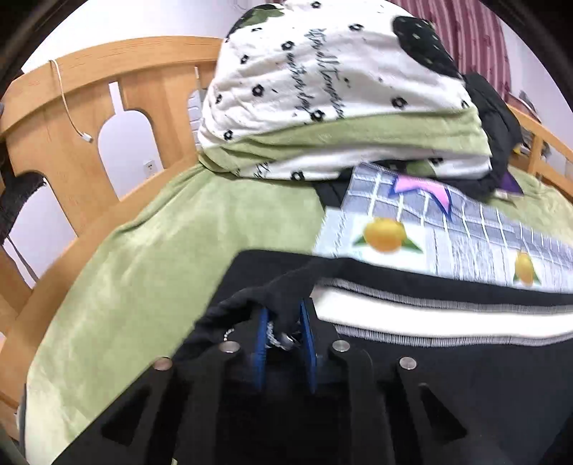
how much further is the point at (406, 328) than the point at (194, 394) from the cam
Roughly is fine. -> 0.11 m
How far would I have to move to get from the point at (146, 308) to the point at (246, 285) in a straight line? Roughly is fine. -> 0.13 m
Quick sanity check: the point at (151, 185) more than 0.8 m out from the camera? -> no
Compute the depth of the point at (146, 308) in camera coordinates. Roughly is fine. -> 0.22 m
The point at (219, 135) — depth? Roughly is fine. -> 0.42 m
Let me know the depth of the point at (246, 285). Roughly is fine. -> 0.22 m
